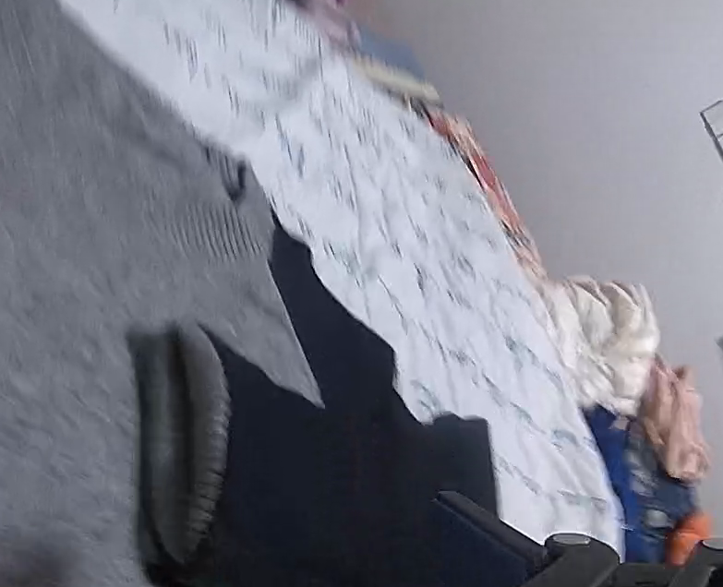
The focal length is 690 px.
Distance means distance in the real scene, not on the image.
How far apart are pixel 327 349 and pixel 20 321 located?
18.0cm

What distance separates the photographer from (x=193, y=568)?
0.191 metres

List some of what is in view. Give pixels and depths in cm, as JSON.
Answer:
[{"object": "white patterned sheet", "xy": [406, 231], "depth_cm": 57.8}]

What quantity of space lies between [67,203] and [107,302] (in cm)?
3.9

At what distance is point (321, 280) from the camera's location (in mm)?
389

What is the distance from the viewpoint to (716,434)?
6.663 feet

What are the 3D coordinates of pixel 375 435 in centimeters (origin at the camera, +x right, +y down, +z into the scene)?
(0.8, 6.8, 33.0)

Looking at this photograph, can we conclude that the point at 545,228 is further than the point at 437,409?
Yes

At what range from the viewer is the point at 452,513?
0.128 metres

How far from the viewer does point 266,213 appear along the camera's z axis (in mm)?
362

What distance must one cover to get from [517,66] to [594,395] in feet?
4.557

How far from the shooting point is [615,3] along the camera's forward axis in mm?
1836

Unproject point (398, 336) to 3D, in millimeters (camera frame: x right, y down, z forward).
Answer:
(25, 28, 454)

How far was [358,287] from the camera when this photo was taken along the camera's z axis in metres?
0.433

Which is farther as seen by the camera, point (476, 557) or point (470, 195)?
point (470, 195)

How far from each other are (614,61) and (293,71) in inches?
66.12

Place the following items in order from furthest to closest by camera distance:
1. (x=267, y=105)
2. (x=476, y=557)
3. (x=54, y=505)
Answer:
(x=267, y=105) > (x=54, y=505) > (x=476, y=557)

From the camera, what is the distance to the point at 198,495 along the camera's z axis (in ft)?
0.664
